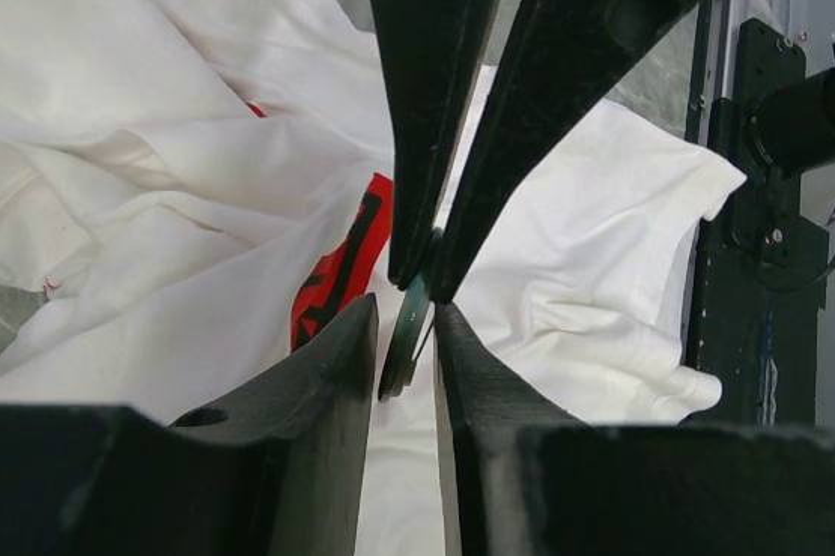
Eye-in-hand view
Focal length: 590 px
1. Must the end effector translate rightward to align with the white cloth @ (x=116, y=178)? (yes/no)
no
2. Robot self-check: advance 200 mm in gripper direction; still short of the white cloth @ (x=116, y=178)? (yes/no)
no
